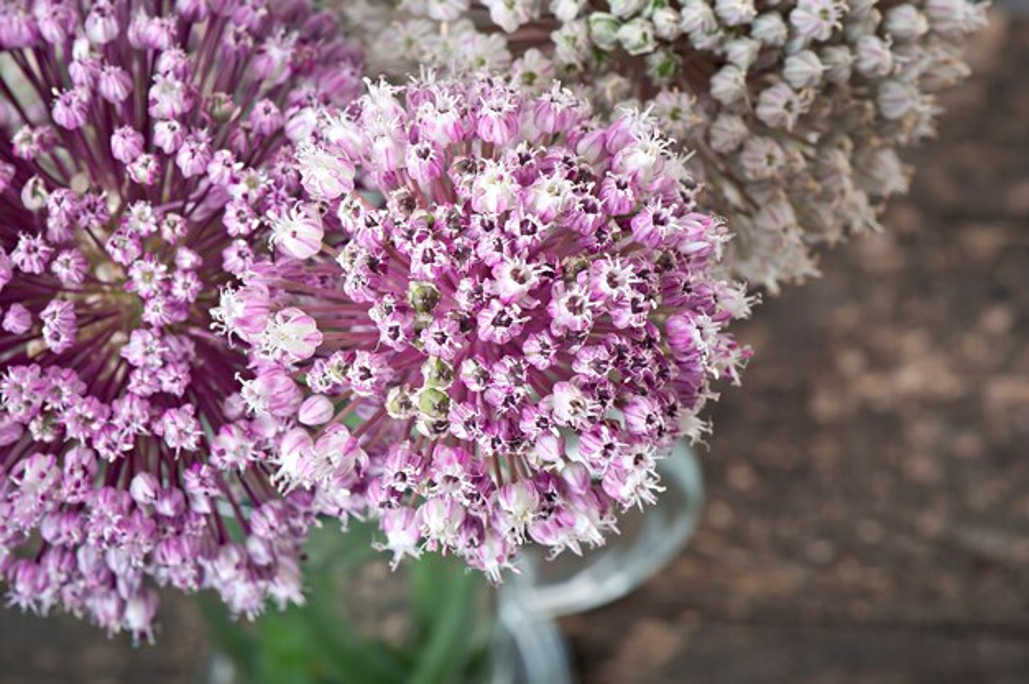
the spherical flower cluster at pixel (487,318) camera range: 300 mm
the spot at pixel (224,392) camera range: 321 mm
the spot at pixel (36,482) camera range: 311 mm
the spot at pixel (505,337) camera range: 302 mm
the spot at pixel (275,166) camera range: 320 mm
